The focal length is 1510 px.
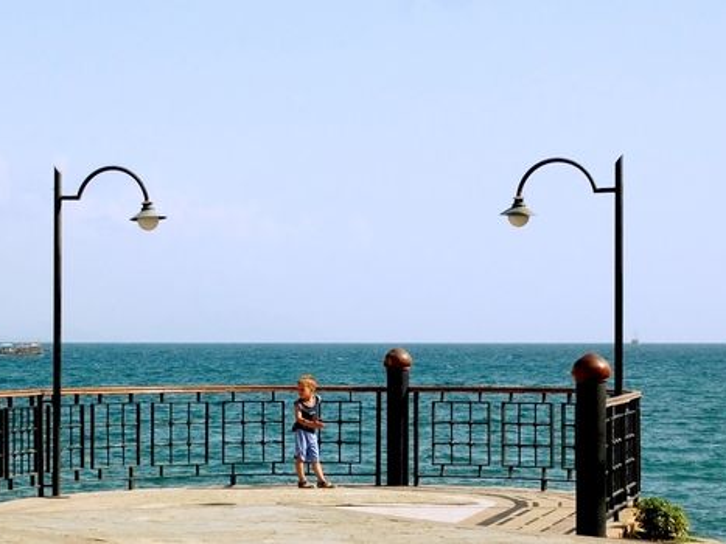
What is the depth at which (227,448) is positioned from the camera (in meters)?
47.9

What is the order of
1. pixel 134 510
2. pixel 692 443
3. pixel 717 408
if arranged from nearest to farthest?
pixel 134 510
pixel 692 443
pixel 717 408

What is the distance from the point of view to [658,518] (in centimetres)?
1399

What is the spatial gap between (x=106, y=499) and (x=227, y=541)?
183 inches

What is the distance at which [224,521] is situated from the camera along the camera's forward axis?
12801mm

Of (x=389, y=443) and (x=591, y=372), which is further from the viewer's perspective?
(x=389, y=443)

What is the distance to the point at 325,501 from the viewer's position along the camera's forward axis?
15.5 m

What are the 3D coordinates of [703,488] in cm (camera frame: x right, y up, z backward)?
(932, -594, -4152)

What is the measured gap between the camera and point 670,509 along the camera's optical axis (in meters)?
14.2

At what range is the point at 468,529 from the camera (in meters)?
12.5

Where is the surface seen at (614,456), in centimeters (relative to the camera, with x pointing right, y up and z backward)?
(233, -170, -1399)

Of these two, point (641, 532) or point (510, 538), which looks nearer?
point (510, 538)

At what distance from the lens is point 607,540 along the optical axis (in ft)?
40.3

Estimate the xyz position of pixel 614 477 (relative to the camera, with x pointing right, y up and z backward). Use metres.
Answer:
(2.34, -1.91, -14.05)

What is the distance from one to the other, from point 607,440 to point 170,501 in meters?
4.63

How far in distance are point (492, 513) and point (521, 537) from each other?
2.73 meters

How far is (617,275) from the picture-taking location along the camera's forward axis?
15733 mm

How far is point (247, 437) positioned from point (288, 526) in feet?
133

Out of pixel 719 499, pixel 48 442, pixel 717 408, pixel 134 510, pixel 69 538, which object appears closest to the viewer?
pixel 69 538

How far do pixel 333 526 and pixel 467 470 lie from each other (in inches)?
1110

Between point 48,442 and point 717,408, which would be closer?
point 48,442

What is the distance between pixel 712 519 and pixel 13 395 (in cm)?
2327

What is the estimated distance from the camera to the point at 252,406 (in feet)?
254
